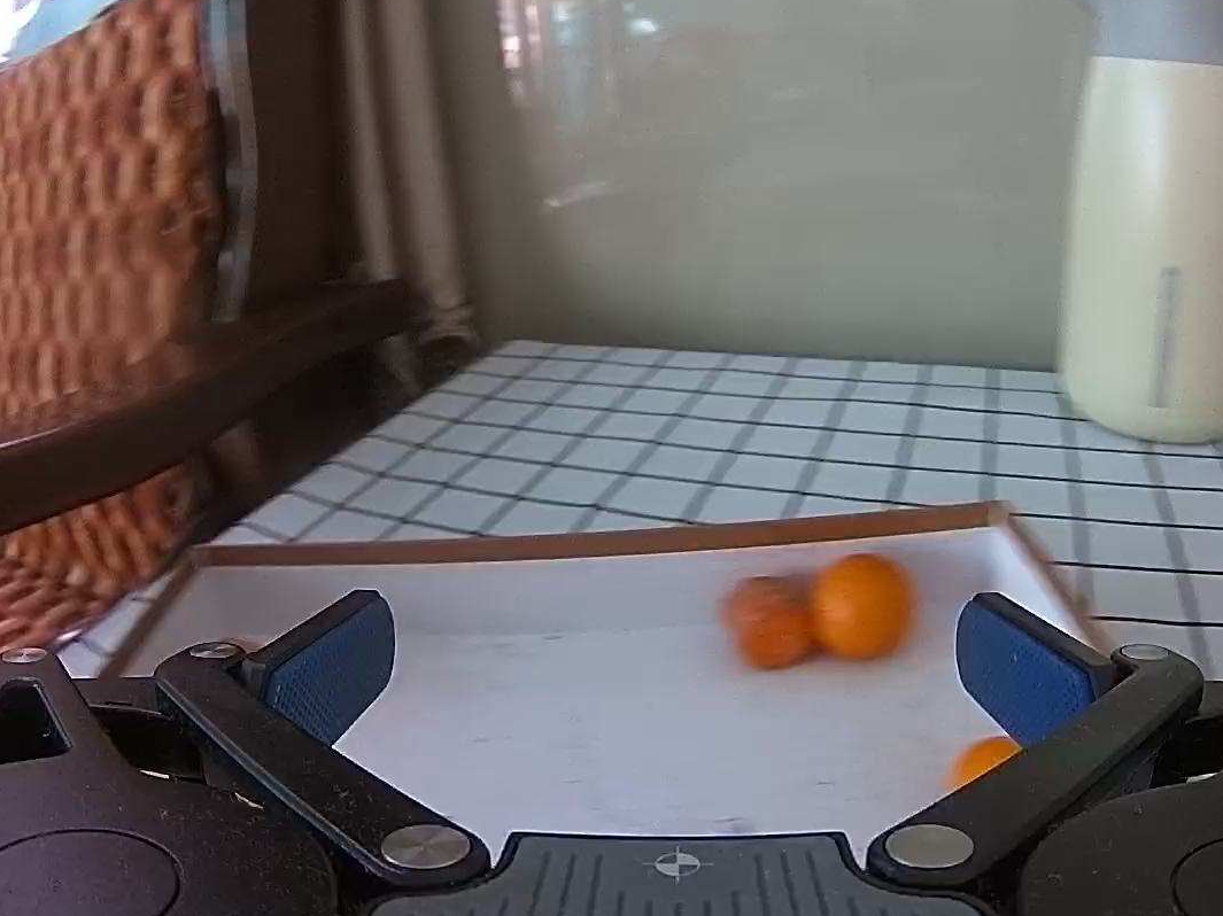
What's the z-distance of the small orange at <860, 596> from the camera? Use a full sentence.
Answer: The z-distance from the camera to the small orange at <860, 596> is 297mm.
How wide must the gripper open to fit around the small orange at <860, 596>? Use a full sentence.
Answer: Width-wise, the small orange at <860, 596> comes in at 37mm.
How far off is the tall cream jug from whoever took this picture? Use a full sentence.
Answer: The distance from the camera to the tall cream jug is 403mm.
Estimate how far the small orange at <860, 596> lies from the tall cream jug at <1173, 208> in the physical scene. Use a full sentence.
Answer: The estimated distance from the small orange at <860, 596> to the tall cream jug at <1173, 208> is 286mm.
